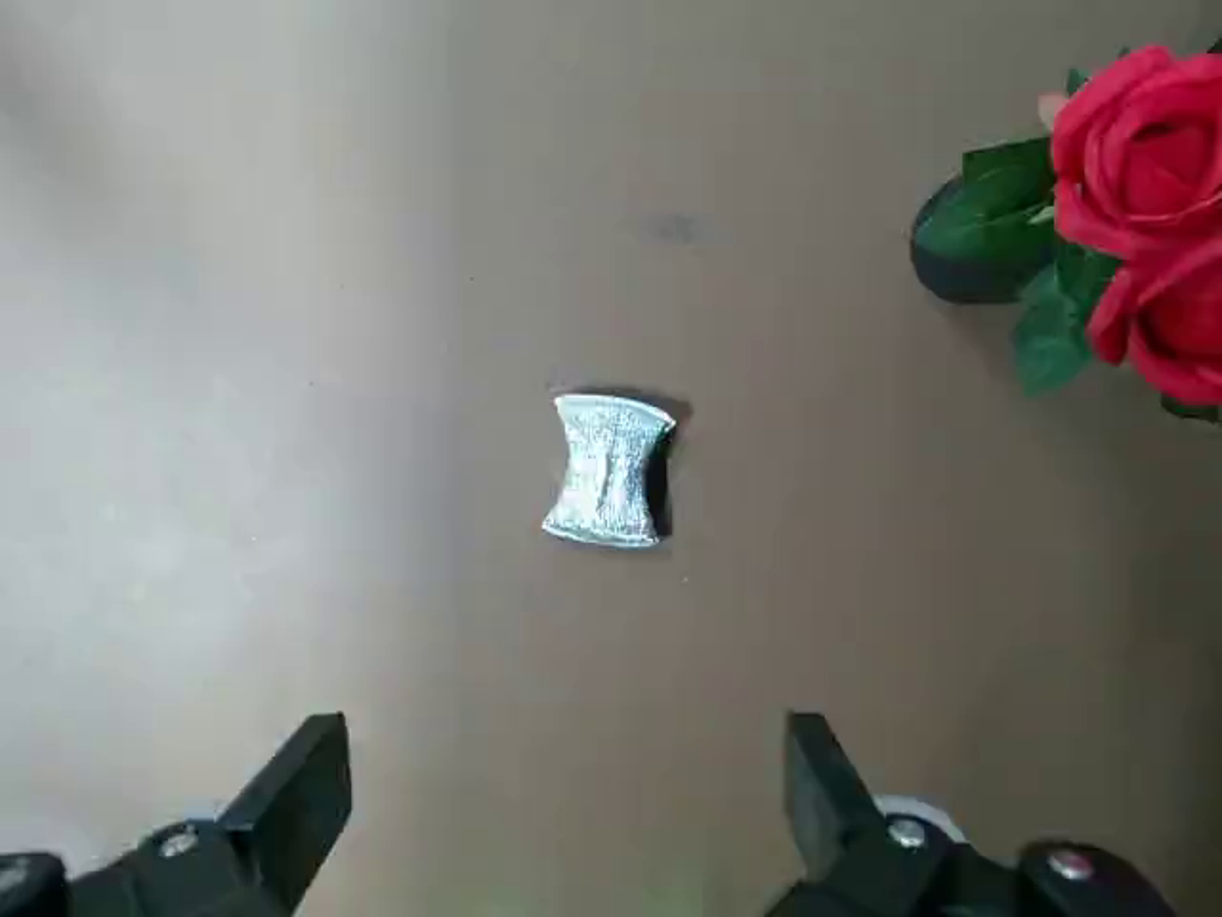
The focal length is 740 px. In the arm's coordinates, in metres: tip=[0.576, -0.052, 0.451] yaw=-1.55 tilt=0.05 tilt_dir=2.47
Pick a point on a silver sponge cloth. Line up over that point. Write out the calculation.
Silver sponge cloth: pixel (611, 474)
Spot straight below the gripper: (620, 448)
Gap right in the picture ~ -0.006 m
Gap up in the picture ~ -0.021 m
Picture right, in the arm's axes = (cos(yaw), sin(yaw)) = (cos(-1.55), sin(-1.55)) = (0.021, -1.000)
Picture up, in the arm's axes = (-sin(yaw), cos(yaw)) = (1.000, 0.021)
Move = gap right * picture right + gap up * picture up = -0.006 * (0.021, -1.000) + (-0.021) * (1.000, 0.021) = (-0.021, 0.006) m
Target = tip + move = (0.576, -0.052) + (-0.021, 0.006) = (0.555, -0.046) m
Length of the move = sqrt((-0.021)**2 + 0.006**2) = 0.022 m
Lined up to begin with (within 0.02 m)? 0.022 >= 0.02, so no
